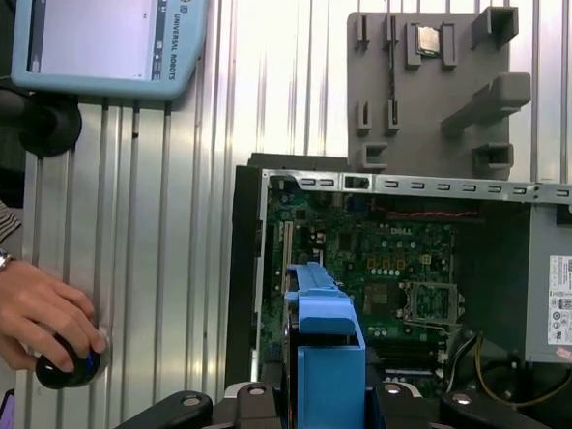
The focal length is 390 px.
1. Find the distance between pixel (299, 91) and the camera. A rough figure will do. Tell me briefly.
Approximately 50 cm.
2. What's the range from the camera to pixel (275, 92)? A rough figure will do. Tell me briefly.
50 cm, roughly.
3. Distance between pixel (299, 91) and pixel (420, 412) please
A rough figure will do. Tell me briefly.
Close to 45 cm.
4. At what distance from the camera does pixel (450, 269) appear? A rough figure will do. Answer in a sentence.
I'd estimate 47 cm.
